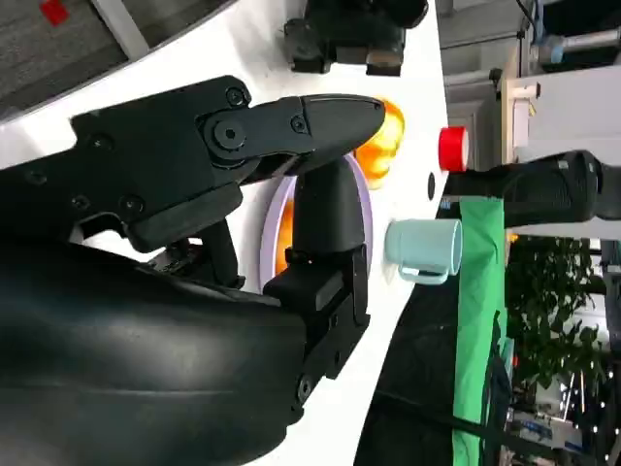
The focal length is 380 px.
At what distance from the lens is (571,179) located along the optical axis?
1.216 meters

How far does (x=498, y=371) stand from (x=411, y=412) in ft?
1.838

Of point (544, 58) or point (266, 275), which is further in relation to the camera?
point (544, 58)

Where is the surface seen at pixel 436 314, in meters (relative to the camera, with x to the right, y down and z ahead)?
(0.318, 0.197, 0.964)

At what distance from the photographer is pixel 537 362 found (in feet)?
11.197

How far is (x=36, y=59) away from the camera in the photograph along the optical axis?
822 mm

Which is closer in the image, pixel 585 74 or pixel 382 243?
pixel 382 243

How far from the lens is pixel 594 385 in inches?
174.78

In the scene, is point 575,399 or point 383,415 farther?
point 575,399

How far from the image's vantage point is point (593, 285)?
11.042 feet

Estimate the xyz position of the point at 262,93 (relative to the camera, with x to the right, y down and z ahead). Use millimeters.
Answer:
(-37, -110, 292)

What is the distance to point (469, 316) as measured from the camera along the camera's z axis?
0.934m

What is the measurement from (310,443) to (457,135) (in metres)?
0.615

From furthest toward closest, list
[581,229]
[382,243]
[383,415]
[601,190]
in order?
[581,229] → [601,190] → [383,415] → [382,243]

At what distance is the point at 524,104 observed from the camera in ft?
5.635

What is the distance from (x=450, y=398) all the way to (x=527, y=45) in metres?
1.773

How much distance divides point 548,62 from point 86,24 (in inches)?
77.03

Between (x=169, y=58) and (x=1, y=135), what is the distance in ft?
0.324

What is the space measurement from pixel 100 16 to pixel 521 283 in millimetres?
3708

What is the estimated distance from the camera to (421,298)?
100.6 centimetres

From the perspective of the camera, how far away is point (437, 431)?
0.796 metres

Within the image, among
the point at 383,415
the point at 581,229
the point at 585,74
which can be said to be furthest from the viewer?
the point at 581,229

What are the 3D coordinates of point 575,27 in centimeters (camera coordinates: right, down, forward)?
(135.8, -107.3, 193.0)
